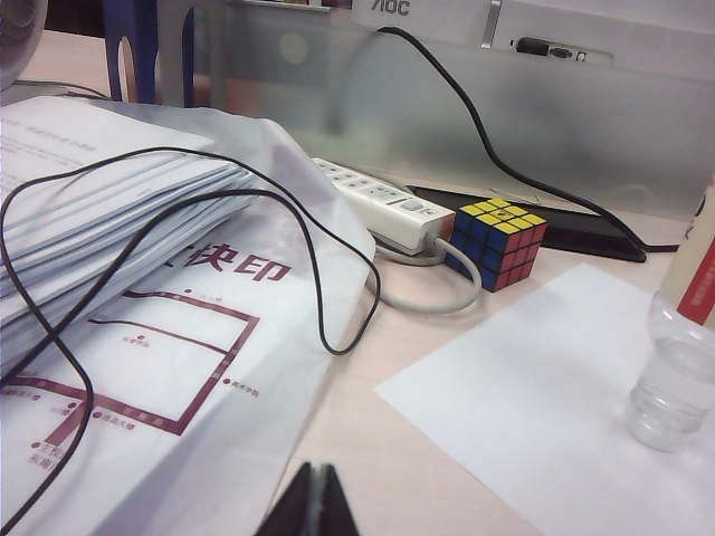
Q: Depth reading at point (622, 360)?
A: 38.2 centimetres
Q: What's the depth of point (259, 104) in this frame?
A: 64.5 centimetres
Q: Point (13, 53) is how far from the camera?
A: 57.0 centimetres
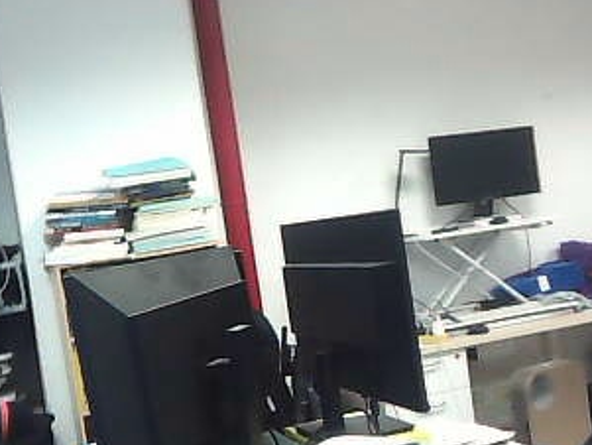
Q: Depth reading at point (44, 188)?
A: 327.7 centimetres
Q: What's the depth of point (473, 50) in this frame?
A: 457.5 centimetres
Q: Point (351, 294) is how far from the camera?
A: 166.7 centimetres
